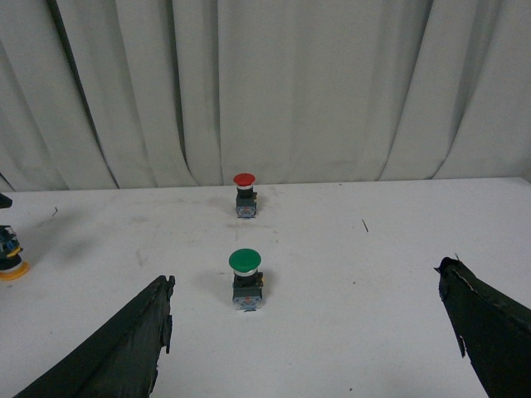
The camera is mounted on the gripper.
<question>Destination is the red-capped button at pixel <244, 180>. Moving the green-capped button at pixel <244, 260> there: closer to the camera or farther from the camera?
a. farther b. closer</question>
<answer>a.</answer>
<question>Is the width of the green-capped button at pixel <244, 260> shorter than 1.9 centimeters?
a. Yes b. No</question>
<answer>b.</answer>
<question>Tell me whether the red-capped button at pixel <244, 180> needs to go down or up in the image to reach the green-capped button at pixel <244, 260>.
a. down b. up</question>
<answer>a.</answer>
